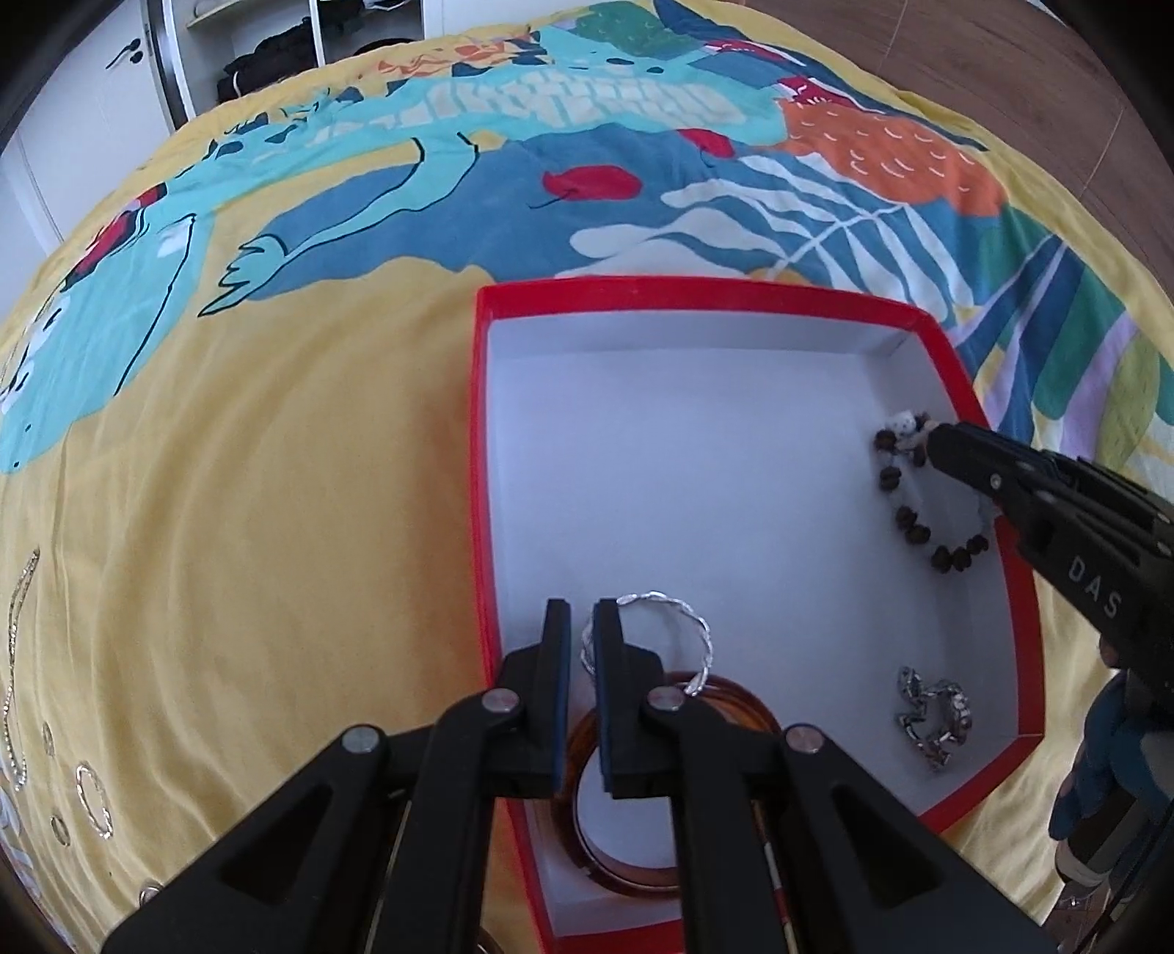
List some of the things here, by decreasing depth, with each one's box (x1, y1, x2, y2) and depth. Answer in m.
- red white box: [471, 277, 1044, 954]; 0.162 m
- brown bangle: [550, 672, 781, 897]; 0.119 m

